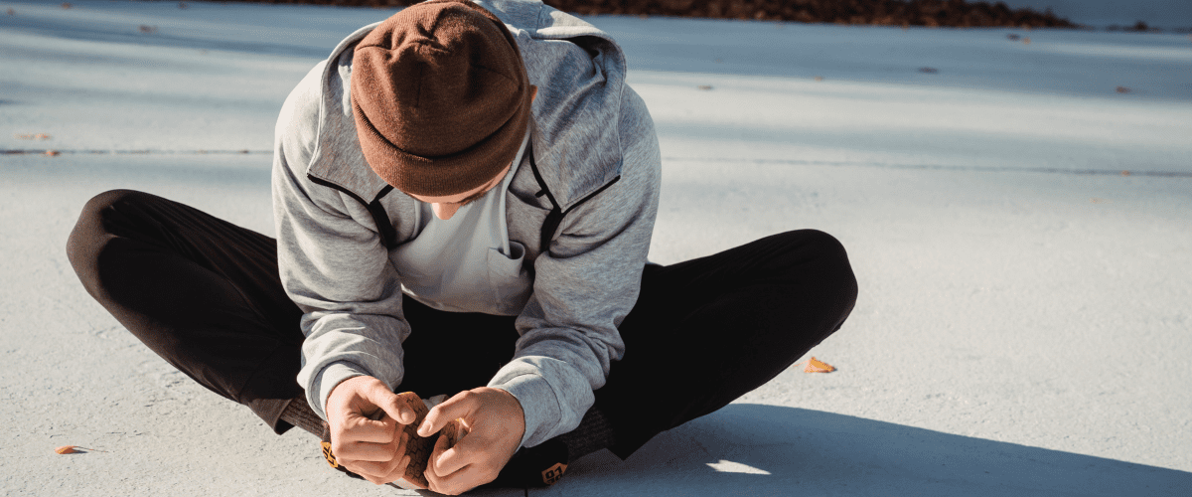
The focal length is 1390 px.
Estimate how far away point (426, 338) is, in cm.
169.0
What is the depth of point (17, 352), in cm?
182.2
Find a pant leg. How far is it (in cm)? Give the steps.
Location: (245, 305)
Endpoints: (67, 248), (485, 381)
Size in the image = sqrt((485 - 67)^2 + (381 - 248)^2) = 439 px
Real size: about 49.4 cm
Distance from the camera = focal length * real size / size in the image = 1390 * 49.4 / 439 = 156.4 cm
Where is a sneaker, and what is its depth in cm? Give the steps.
Location: (532, 467)
Endpoints: (481, 488), (566, 453)
Size in the image = sqrt((566 - 481)^2 + (488 - 453)^2) = 92 px
Real size: about 10.2 cm
Distance from the camera = focal length * real size / size in the image = 1390 * 10.2 / 92 = 154.1 cm
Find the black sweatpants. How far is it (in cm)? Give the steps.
Location: (257, 322)
Endpoints: (84, 286), (829, 334)
Size in the image = sqrt((829 - 84)^2 + (334 - 286)^2) = 747 px
Real size: about 84.8 cm
Distance from the camera = focal length * real size / size in the image = 1390 * 84.8 / 747 = 157.8 cm
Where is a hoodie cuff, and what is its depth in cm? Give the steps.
Location: (534, 405)
Endpoints: (520, 376), (544, 438)
Size in the image = sqrt((544 - 520)^2 + (438 - 376)^2) = 66 px
Real size: about 7.1 cm
Distance from the camera = focal length * real size / size in the image = 1390 * 7.1 / 66 = 149.5 cm
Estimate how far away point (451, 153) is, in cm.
132.2
